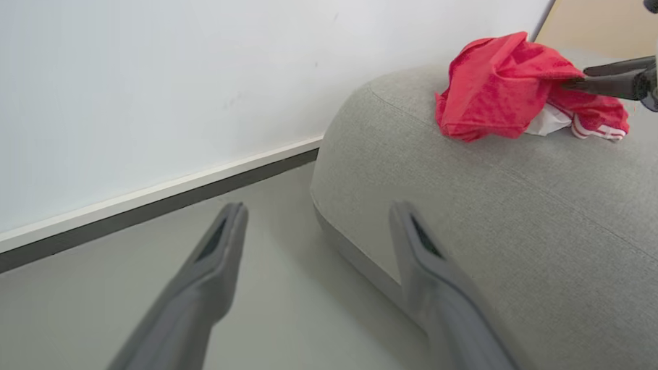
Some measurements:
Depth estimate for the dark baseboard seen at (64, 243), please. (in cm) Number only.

53.3

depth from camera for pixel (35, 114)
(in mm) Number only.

418

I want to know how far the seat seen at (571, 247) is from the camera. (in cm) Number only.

36.4

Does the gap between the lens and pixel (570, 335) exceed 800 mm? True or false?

false

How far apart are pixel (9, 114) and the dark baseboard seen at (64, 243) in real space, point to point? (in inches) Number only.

8.9

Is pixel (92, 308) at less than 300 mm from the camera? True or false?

false

